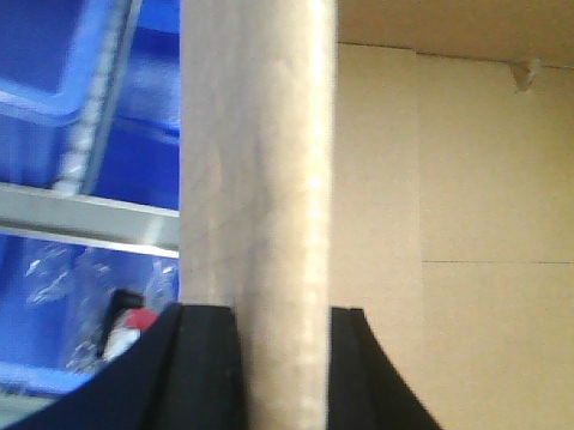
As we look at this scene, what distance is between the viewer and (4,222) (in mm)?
597

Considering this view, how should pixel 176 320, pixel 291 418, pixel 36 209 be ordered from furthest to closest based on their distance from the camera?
1. pixel 36 209
2. pixel 176 320
3. pixel 291 418

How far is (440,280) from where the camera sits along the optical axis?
0.34 metres

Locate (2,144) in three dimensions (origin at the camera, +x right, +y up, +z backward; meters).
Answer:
(-0.234, 0.058, -0.476)

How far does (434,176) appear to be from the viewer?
354 millimetres

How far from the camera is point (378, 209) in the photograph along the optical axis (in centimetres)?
33.6

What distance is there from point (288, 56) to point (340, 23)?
24.7 cm

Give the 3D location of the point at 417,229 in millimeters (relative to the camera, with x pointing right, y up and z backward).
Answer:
(75, -8, -344)

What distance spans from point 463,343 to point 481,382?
0.079 ft

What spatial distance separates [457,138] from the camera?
363mm

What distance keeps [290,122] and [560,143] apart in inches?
13.36

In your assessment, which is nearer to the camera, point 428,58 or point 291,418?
point 291,418

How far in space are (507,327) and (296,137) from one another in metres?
0.30

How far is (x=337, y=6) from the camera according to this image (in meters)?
0.31

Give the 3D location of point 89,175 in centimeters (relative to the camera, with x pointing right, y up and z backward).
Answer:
(-19.8, 4.0, -58.0)

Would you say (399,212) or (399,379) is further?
(399,212)

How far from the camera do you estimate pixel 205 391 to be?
8.6 cm

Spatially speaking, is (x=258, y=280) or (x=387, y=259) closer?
(x=258, y=280)

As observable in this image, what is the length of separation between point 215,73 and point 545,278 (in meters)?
0.30

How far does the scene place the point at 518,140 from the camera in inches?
14.81

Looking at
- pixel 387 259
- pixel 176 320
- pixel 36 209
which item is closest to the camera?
pixel 176 320

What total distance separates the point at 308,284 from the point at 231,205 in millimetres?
34

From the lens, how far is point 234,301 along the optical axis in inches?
4.41
